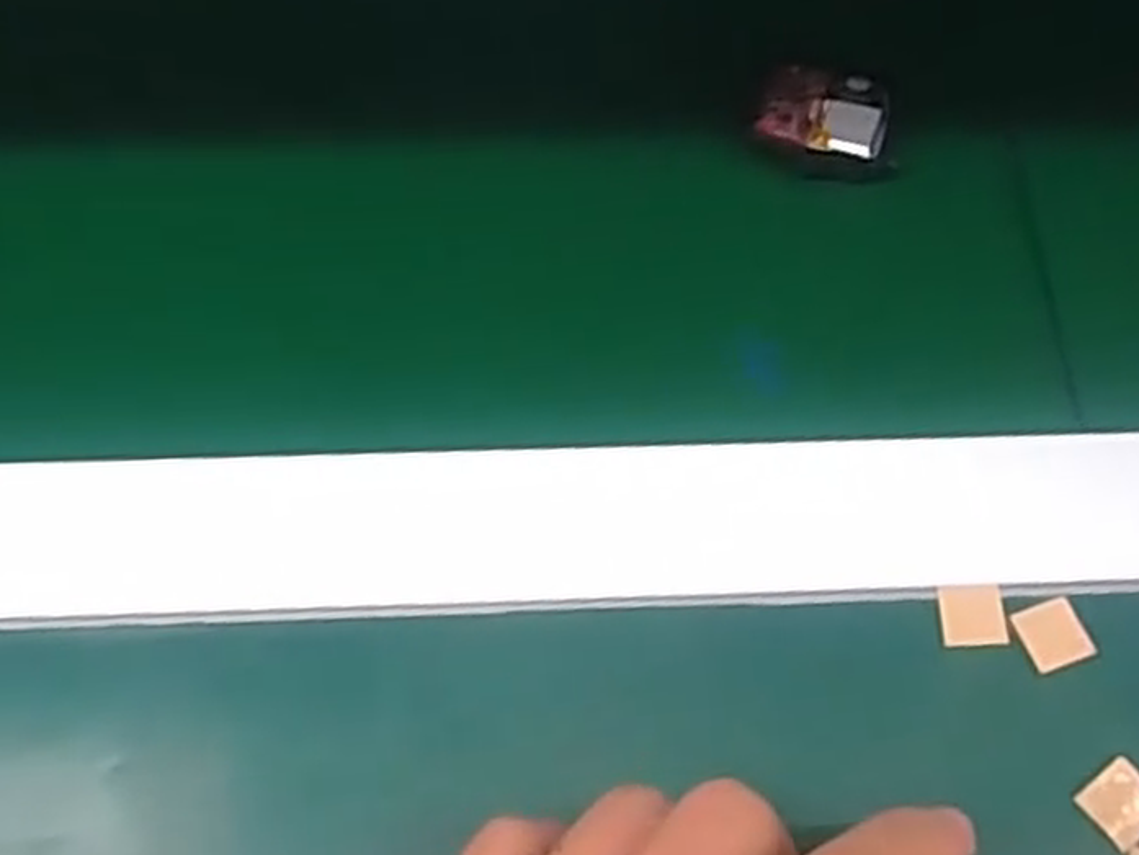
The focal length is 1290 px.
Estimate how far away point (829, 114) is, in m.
0.369
